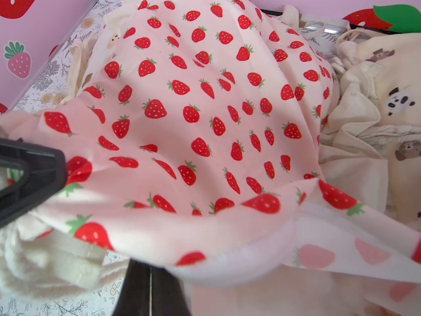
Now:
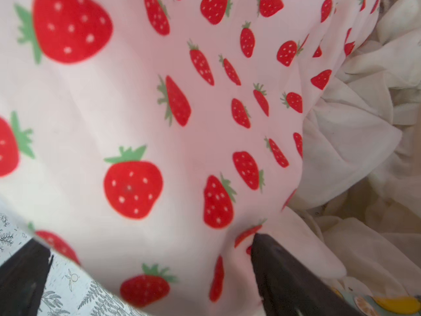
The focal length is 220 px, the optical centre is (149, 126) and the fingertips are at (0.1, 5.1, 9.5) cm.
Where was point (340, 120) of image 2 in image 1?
[337, 174]
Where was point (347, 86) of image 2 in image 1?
[330, 147]
